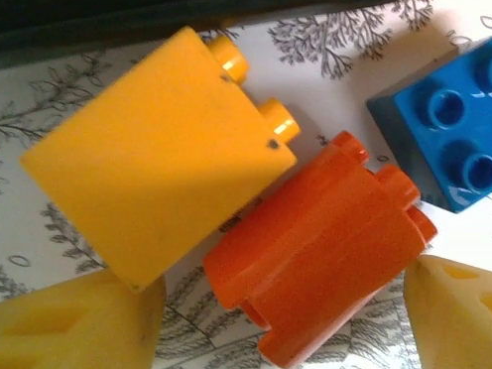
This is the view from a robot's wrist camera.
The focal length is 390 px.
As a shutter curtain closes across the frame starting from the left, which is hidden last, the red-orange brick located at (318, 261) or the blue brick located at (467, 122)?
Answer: the blue brick
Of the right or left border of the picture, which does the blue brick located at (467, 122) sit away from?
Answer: left
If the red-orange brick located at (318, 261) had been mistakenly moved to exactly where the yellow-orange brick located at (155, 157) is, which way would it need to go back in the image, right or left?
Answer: right
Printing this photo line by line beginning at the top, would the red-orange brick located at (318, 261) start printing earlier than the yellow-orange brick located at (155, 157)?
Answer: no
